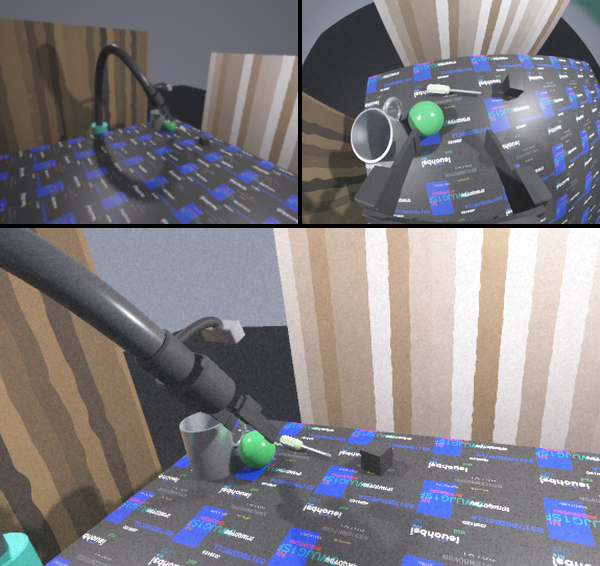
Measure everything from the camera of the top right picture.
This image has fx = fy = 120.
Q1. How far back from the lens is the screwdriver seen at (446, 90)? Tell me briefly.
A1. The screwdriver seen at (446, 90) lies at roughly 10.5 inches from the camera.

Q2. In this picture, how far from the camera is the spot at pixel (586, 83)? Tell me briefly.
A2. Looking through the camera, the spot at pixel (586, 83) is about 11.9 inches away.

Q3. depth of the block seen at (513, 86)
Tell me briefly.
A3. The block seen at (513, 86) appears at a camera distance of 9.7 inches.

